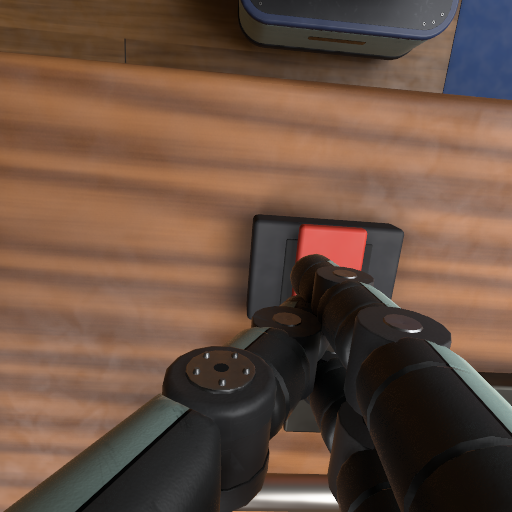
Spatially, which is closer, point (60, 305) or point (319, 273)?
point (319, 273)

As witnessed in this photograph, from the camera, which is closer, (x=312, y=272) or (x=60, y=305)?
(x=312, y=272)

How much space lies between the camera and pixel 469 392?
2.52 inches

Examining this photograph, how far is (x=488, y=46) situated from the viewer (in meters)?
1.045

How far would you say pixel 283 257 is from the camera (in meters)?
0.330

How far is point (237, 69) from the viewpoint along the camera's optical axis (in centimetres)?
103.7

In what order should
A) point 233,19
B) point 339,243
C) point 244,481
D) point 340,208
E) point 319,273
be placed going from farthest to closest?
point 233,19, point 340,208, point 339,243, point 319,273, point 244,481

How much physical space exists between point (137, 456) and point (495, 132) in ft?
1.321

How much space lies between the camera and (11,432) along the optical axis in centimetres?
41.3

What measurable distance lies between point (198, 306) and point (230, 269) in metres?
0.053

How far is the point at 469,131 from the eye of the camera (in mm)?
339

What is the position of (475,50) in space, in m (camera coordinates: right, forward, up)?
(0.641, 1.047, 0.600)

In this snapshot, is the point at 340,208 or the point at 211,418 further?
the point at 340,208

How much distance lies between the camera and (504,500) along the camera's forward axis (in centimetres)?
4.5

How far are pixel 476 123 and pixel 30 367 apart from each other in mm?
518

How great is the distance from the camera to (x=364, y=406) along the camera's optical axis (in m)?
0.078

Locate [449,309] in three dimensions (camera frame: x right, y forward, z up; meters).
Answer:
(0.211, 0.392, -0.058)

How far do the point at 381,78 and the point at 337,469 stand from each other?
1.177m

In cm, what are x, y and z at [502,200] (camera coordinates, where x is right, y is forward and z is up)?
(24.7, 35.9, 5.6)

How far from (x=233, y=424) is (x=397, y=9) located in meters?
0.964

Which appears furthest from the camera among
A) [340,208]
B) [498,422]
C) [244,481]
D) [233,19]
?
[233,19]

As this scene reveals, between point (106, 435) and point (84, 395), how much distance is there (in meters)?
0.393

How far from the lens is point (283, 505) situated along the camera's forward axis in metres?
0.273
